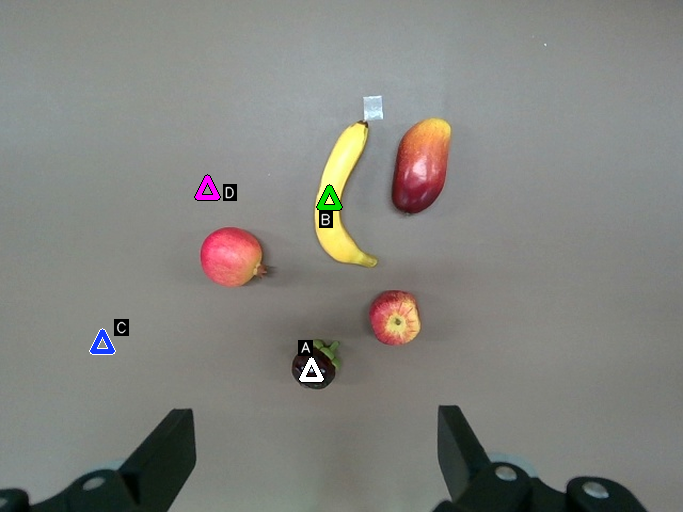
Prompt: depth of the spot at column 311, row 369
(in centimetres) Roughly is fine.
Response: 55 centimetres.

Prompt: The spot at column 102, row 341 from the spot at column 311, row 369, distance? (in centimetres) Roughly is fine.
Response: 32 centimetres.

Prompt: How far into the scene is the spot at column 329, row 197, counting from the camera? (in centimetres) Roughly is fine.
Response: 52 centimetres.

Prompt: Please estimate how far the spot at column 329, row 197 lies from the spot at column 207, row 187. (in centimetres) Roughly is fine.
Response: 17 centimetres.

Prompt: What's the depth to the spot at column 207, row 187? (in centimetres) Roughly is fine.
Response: 56 centimetres.

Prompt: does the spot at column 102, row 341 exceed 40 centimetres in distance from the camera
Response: Yes.

